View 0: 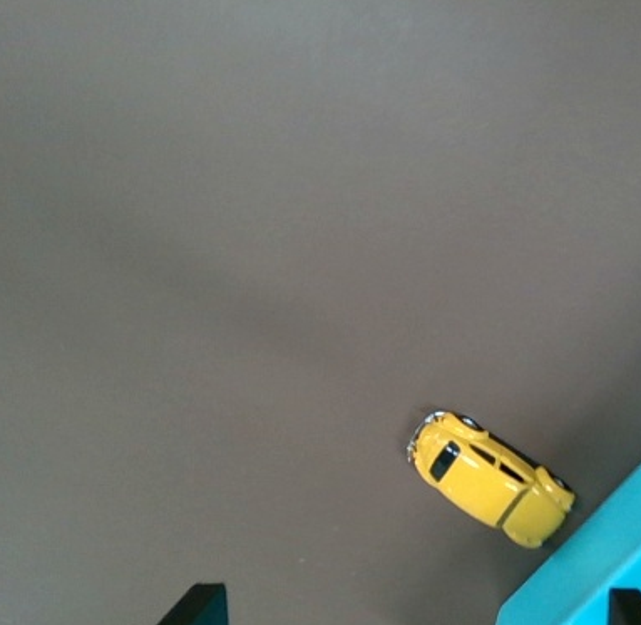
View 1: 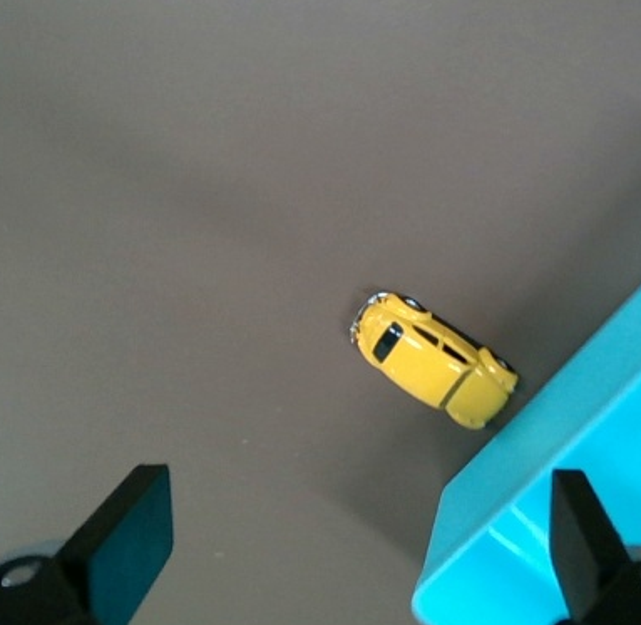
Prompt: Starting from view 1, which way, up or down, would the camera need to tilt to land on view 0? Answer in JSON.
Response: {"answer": "up"}

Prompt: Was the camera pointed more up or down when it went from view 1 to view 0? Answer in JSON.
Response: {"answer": "up"}

